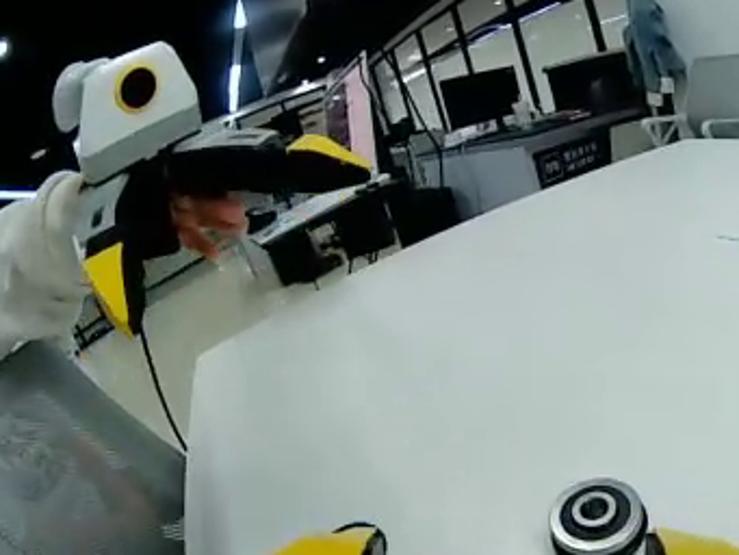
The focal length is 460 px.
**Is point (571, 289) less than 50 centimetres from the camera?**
yes

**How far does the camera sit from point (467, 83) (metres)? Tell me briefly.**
From the viewpoint of this photo, point (467, 83) is 2.609 metres away.

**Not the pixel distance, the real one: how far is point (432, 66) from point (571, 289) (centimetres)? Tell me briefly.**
The direct distance between point (432, 66) and point (571, 289) works out to 543.4 centimetres.

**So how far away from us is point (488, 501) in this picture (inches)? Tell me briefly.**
From where the picture was taken, point (488, 501) is about 8.4 inches away.

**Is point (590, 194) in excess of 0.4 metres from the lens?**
yes

